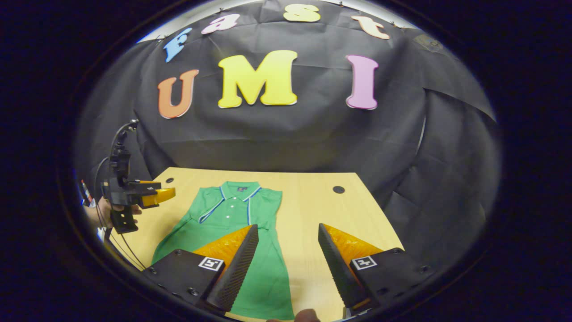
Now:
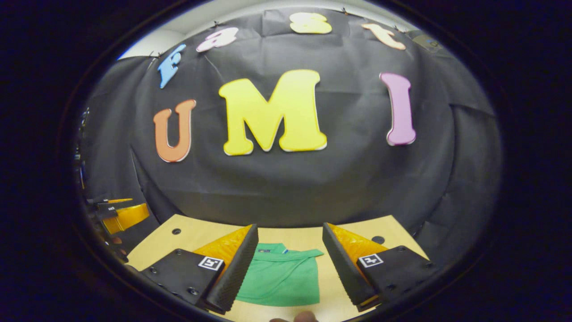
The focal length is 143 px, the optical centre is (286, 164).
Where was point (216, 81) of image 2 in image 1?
[217, 56]
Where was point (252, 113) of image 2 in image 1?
[242, 78]
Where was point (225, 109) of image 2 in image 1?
[222, 75]
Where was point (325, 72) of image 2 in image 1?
[304, 52]
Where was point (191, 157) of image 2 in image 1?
[190, 112]
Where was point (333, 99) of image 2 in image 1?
[305, 71]
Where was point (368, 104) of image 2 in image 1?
[334, 76]
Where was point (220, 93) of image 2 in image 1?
[220, 64]
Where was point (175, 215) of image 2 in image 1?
[169, 168]
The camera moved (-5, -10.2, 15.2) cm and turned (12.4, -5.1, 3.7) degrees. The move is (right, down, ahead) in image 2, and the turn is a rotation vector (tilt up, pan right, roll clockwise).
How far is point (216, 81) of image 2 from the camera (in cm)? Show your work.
Match in image 1: (217, 56)
Lens distortion: too large to triangulate
Depth ≈ 44.2 cm
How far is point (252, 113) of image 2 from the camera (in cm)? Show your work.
Match in image 1: (242, 78)
Lens distortion: too large to triangulate
Depth ≈ 45.0 cm
